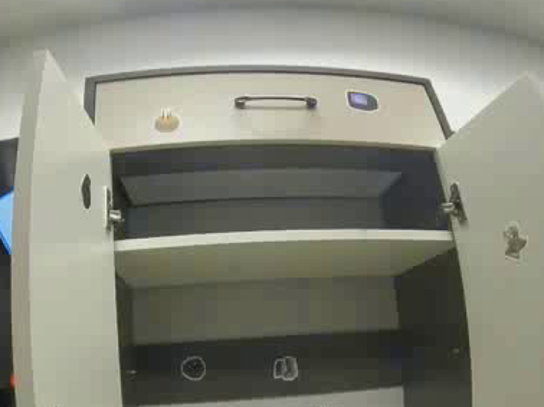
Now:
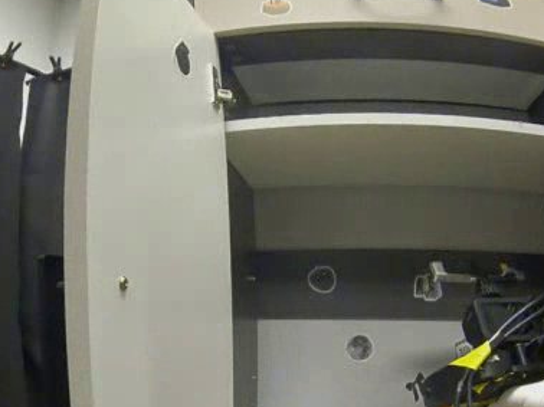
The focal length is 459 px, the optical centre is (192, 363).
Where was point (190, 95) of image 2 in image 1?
[91, 221]
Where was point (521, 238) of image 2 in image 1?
[368, 318]
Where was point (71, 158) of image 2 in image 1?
[22, 316]
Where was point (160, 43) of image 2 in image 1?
[75, 186]
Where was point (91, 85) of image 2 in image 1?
[35, 250]
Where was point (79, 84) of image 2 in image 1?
[25, 247]
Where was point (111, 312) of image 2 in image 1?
out of view
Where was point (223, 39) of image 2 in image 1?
[117, 156]
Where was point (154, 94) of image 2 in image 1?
[71, 239]
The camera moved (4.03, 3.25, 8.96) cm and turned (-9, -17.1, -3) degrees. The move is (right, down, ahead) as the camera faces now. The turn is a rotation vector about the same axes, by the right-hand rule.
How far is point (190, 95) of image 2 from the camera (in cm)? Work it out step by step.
In image 1: (91, 221)
Lens distortion: too large to triangulate
Depth by eye: about 32.6 cm
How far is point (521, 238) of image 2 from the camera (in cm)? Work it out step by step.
In image 1: (368, 318)
Lens distortion: too large to triangulate
Depth by eye: about 55.5 cm
